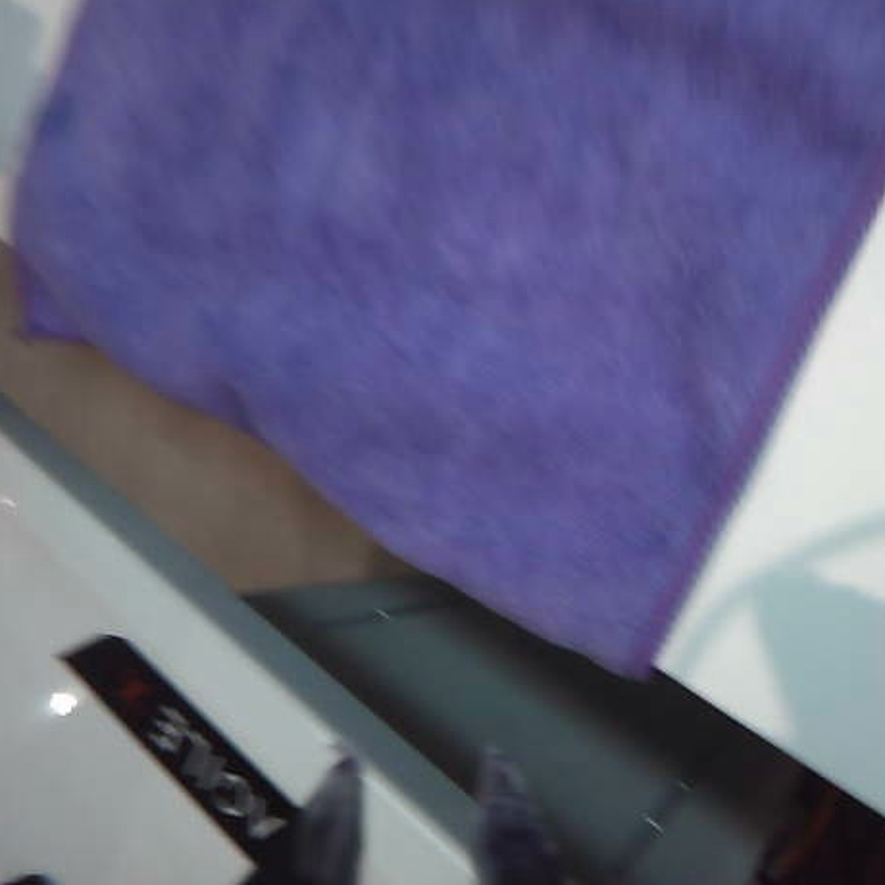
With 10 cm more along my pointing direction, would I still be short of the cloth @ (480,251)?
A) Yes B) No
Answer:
A) Yes
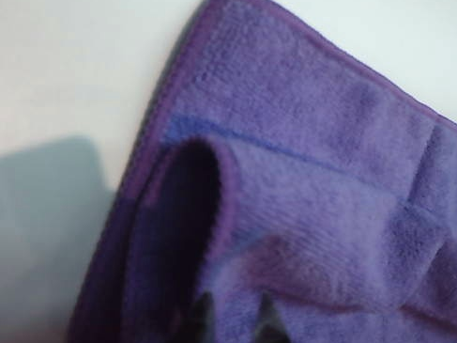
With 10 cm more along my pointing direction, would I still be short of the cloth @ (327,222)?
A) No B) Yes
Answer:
A) No
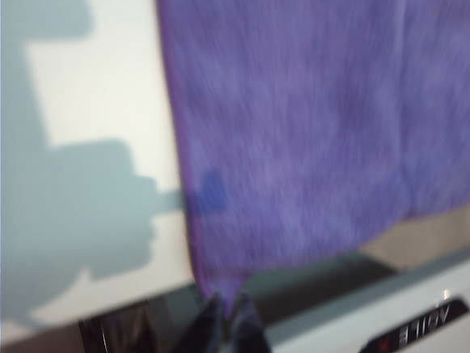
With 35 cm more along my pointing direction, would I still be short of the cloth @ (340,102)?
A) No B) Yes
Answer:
A) No
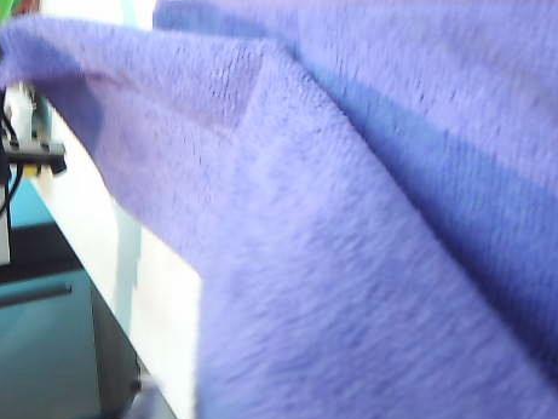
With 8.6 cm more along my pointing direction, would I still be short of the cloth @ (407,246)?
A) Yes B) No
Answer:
B) No
